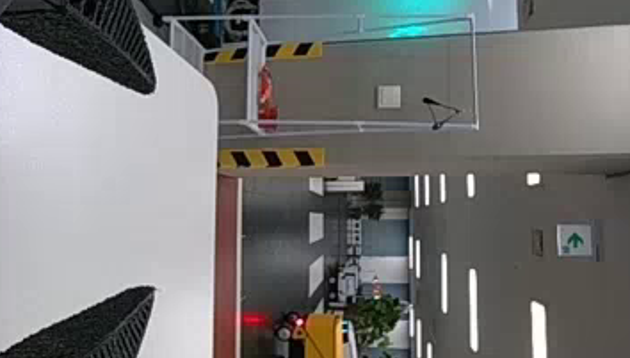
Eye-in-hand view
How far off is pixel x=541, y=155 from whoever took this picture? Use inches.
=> ~80.5 inches
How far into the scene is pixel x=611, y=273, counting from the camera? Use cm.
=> ~267.0 centimeters
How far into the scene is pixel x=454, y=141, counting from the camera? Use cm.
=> ~209.1 centimeters
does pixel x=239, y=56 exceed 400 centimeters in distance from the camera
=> No
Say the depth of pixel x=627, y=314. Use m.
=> ~2.503 meters
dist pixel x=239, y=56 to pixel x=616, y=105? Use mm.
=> ~2049 millimeters
